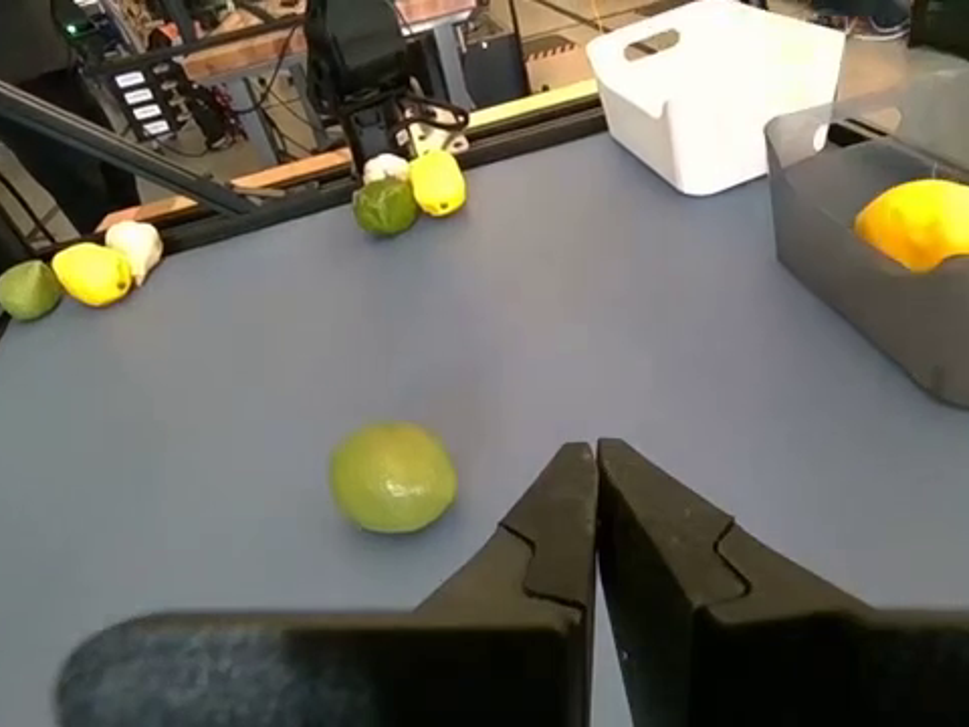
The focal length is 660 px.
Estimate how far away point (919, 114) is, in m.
0.400
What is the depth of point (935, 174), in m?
0.409
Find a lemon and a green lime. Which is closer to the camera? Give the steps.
Lemon: at (933, 221), depth ≈ 33.8 cm
Green lime: at (390, 463), depth ≈ 28.7 cm
Depths: 28.7 < 33.8
Answer: green lime
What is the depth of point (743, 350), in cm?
36.2
